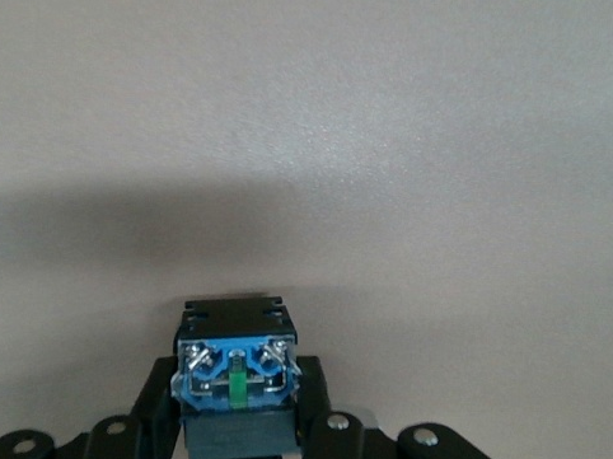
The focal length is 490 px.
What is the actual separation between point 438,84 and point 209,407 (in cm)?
13.9

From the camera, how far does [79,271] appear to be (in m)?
0.173

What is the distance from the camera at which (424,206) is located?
190mm

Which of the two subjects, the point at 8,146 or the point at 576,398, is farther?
the point at 576,398

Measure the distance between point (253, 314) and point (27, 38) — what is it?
0.125m

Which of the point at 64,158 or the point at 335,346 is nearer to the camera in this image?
the point at 64,158

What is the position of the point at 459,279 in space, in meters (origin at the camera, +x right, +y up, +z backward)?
(0.059, -0.019, -0.195)

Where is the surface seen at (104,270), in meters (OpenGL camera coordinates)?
(-0.073, -0.015, -0.174)

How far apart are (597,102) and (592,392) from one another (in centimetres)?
11.5

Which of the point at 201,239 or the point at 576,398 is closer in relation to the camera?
the point at 201,239

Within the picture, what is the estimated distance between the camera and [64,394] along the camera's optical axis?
17.7 cm

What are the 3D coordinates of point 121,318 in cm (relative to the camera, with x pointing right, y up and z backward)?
(-6.8, -3.3, -17.7)

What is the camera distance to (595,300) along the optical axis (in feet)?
0.671

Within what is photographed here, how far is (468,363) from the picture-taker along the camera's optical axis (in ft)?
0.652

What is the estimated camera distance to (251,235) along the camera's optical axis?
181 mm

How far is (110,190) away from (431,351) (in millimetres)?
136

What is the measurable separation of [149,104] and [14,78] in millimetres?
48

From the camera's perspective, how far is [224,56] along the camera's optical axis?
174 millimetres

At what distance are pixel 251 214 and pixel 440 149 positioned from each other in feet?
0.249

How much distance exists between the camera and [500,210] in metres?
0.195

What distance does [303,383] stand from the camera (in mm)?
143
